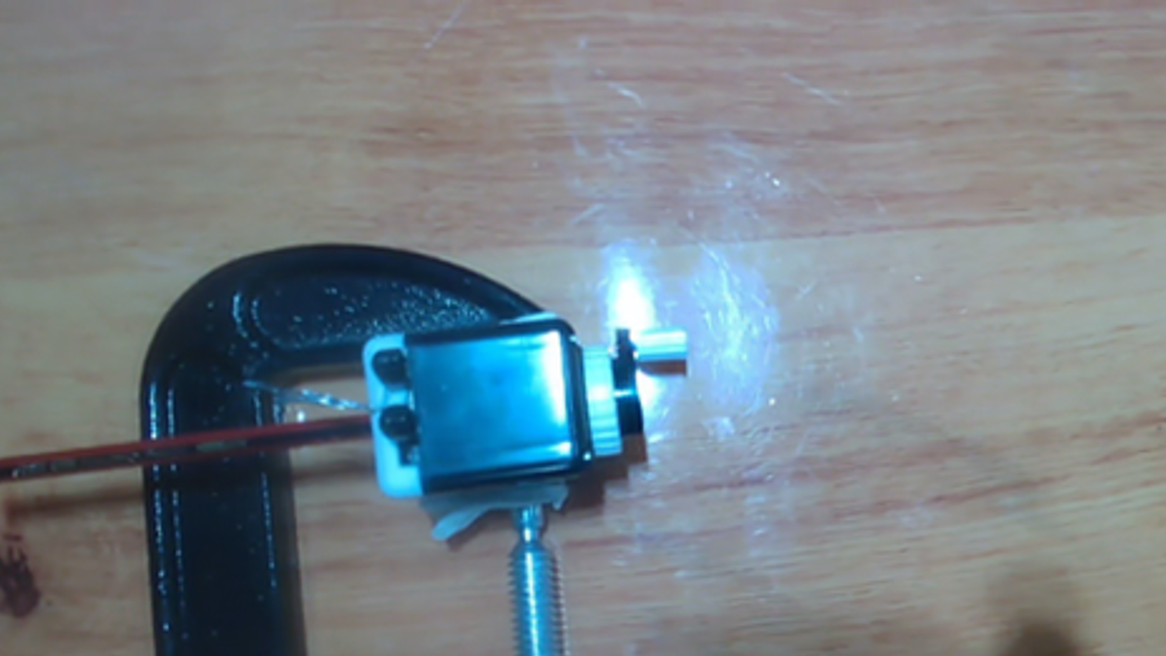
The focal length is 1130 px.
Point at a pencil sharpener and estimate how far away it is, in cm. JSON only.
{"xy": [503, 403], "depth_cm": 30.8}
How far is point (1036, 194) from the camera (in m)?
0.389
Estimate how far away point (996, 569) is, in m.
0.386
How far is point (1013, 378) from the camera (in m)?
0.387
